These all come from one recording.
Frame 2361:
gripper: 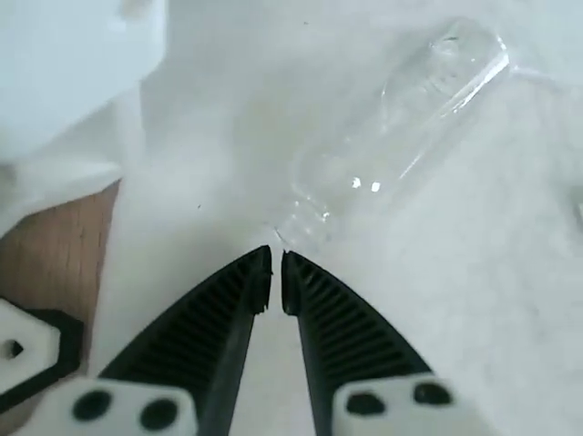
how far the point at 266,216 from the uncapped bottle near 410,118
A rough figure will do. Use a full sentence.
The estimated distance from the uncapped bottle near 410,118 to the point at 266,216 is 85 mm.
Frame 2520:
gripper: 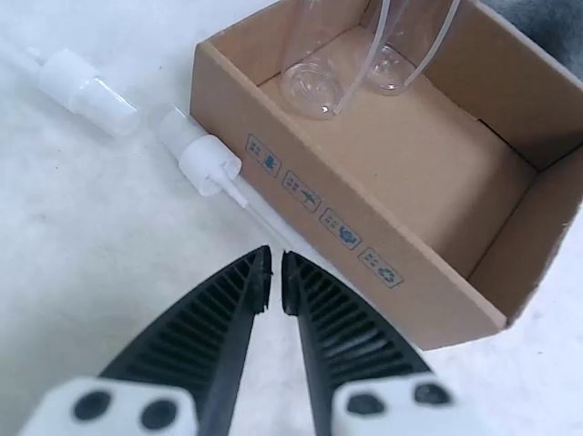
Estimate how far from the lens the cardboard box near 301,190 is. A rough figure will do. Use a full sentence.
The distance between the lens and the cardboard box near 301,190 is 172 mm.
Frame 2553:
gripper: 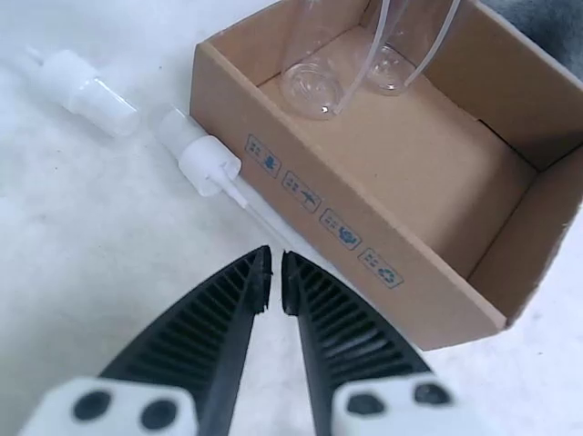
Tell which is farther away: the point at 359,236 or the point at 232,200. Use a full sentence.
Given the point at 359,236 and the point at 232,200, the farther one from the lens is the point at 232,200.
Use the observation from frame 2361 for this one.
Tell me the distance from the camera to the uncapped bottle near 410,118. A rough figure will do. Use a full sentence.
The distance from the camera to the uncapped bottle near 410,118 is 187 mm.
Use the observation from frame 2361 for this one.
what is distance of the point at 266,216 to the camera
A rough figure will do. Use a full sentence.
The camera sees the point at 266,216 at a depth of 151 mm.
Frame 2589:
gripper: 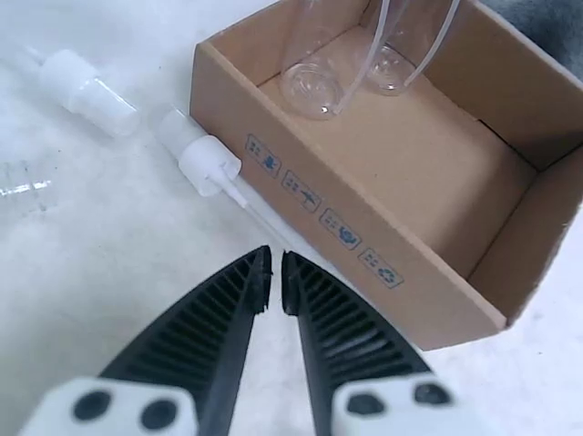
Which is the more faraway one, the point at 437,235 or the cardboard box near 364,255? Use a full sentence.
Seen from the camera, of the point at 437,235 and the cardboard box near 364,255 the further one is the point at 437,235.
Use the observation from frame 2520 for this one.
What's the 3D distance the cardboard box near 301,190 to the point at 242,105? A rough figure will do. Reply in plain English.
Straight-line distance, the cardboard box near 301,190 to the point at 242,105: 42 mm.
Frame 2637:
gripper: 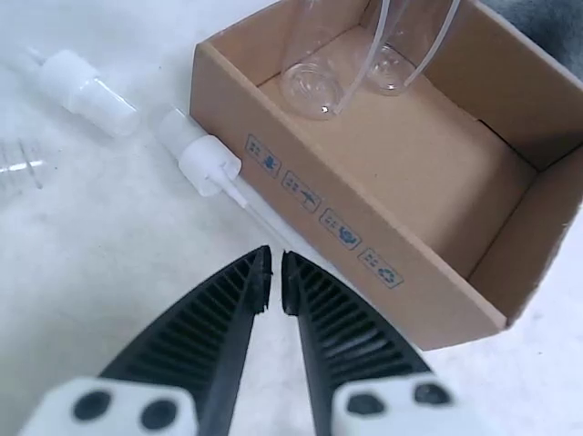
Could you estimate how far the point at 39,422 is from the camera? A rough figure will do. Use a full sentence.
From the viewpoint of this photo, the point at 39,422 is 67 mm away.
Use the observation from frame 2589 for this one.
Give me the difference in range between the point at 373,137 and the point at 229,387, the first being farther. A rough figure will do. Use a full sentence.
The point at 373,137 sits deeper in the scene than the point at 229,387, by 144 mm.
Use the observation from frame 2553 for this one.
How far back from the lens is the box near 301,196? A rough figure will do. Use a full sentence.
The estimated depth of the box near 301,196 from the camera is 175 mm.
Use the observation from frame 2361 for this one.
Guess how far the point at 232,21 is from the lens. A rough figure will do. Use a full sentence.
By my estimate, the point at 232,21 is 171 mm from the camera.
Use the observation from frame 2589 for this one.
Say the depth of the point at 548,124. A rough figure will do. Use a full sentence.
By my estimate, the point at 548,124 is 239 mm from the camera.
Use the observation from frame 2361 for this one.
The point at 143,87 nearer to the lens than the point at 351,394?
No.
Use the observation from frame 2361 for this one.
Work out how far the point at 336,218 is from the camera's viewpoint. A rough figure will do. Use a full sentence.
The distance between the camera and the point at 336,218 comes out to 160 mm.
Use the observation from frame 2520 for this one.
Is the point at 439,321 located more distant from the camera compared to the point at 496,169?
No.
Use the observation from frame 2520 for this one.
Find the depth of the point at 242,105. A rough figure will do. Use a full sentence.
The point at 242,105 appears at a camera distance of 166 mm.
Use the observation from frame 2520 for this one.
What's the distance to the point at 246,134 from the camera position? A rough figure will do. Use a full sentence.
Along the camera's viewing axis, the point at 246,134 is 177 mm out.
